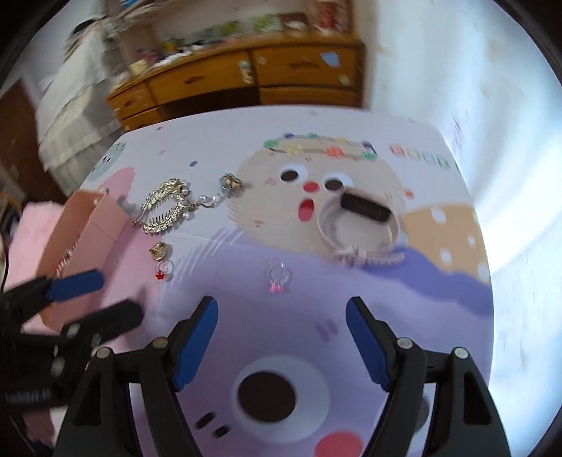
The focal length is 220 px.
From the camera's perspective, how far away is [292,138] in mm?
239

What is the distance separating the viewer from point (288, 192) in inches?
7.72

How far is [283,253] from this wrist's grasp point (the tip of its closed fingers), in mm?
46

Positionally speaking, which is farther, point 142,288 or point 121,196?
point 121,196

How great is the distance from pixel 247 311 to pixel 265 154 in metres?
0.170

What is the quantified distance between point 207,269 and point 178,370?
11.3 centimetres

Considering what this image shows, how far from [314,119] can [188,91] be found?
2.305 feet

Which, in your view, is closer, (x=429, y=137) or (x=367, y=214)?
(x=367, y=214)

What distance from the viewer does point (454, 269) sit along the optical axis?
138 mm

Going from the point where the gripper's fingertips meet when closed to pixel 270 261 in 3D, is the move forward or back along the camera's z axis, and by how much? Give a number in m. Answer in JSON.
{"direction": "forward", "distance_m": 0.036}

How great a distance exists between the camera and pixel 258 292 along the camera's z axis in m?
0.154

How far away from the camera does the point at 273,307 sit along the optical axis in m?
0.147

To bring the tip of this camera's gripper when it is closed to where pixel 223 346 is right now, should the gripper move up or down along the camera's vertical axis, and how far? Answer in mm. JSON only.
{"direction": "down", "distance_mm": 38}

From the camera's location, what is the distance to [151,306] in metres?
0.157

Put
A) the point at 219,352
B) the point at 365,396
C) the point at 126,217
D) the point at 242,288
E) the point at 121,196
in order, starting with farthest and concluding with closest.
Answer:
the point at 121,196 → the point at 126,217 → the point at 242,288 → the point at 219,352 → the point at 365,396

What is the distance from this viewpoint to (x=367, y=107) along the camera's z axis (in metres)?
0.461

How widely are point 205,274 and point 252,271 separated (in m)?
0.040

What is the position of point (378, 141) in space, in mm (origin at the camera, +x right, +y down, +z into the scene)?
(118, -122, 223)

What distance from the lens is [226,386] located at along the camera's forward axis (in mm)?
122

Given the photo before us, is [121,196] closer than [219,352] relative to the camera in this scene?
No

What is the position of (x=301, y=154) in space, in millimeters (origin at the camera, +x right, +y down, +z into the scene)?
(22, -97, 222)

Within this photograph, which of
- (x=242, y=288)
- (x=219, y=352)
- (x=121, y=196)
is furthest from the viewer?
(x=121, y=196)

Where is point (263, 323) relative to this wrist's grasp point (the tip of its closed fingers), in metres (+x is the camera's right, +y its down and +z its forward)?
(-0.014, 0.020, 0.013)

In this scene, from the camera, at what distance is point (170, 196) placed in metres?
0.217

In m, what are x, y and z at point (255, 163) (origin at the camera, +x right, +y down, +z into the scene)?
(-0.029, -0.086, 0.223)

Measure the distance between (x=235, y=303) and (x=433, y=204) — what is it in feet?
0.661

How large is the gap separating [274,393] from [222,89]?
85.8cm
